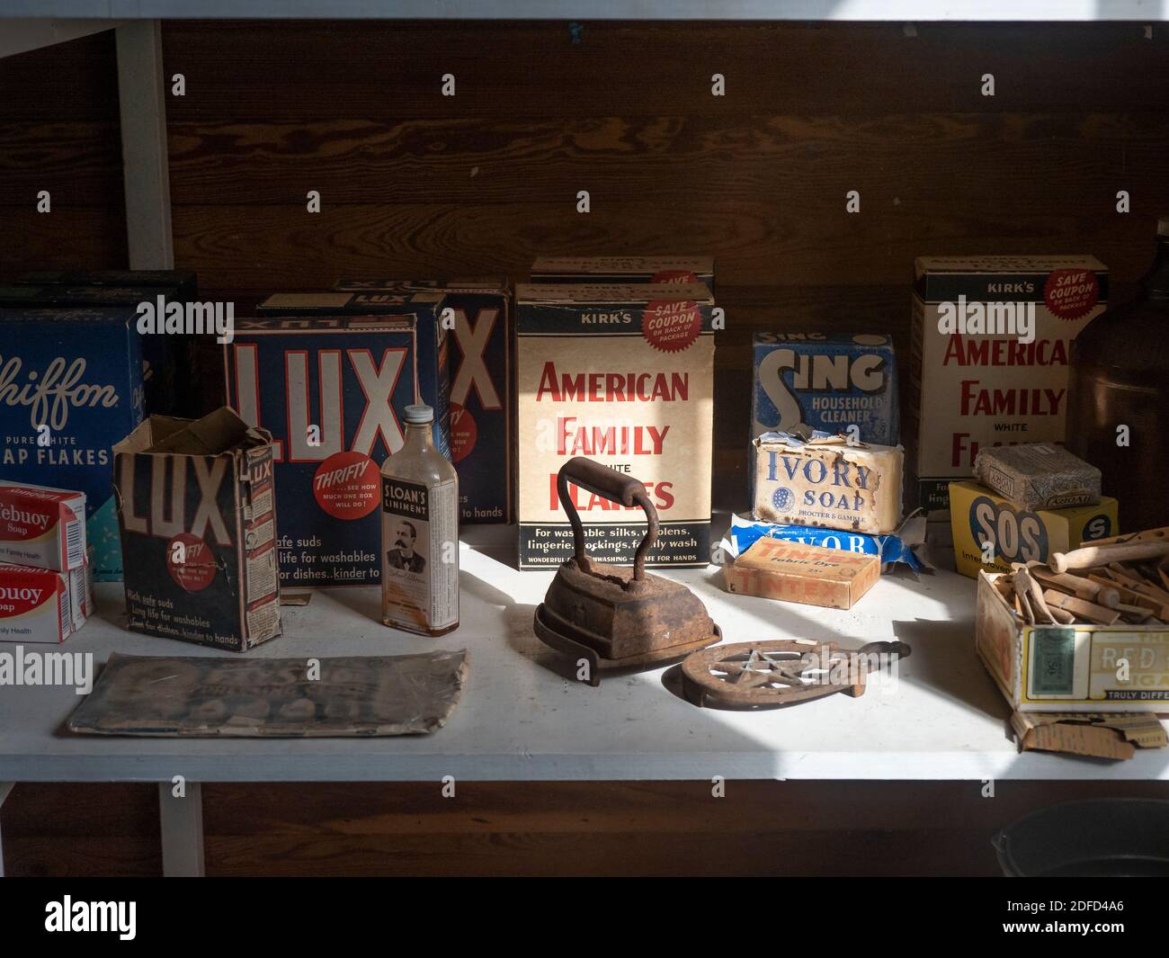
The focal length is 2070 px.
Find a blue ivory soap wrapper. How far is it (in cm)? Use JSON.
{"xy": [838, 538], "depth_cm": 162.0}
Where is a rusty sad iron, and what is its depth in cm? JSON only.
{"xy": [618, 592], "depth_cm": 147.4}
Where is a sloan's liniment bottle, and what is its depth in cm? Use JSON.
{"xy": [419, 533], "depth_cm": 150.3}
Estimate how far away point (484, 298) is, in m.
1.677
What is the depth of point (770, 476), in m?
1.625
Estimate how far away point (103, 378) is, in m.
1.562
